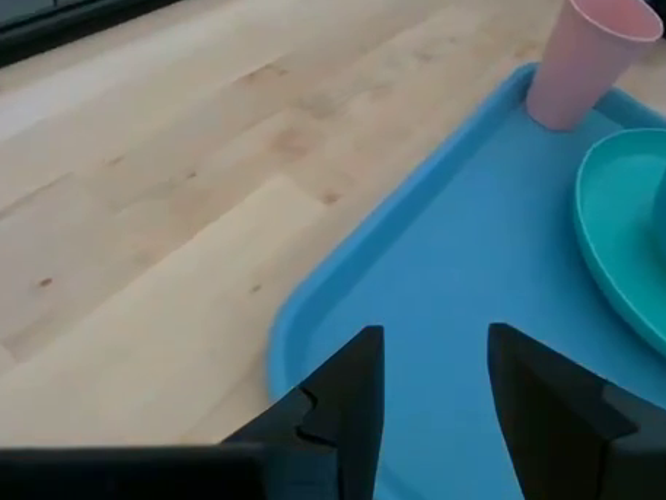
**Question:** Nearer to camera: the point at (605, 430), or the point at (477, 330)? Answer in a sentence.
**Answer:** The point at (605, 430) is in front.

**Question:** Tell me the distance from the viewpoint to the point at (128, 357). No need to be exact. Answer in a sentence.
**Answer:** It's 11 inches away.

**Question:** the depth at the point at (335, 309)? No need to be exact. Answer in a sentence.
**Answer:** It's about 12 inches away.

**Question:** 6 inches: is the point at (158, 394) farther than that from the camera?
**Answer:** yes

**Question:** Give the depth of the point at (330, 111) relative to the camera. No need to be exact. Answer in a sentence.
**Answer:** I'd estimate 16 inches.

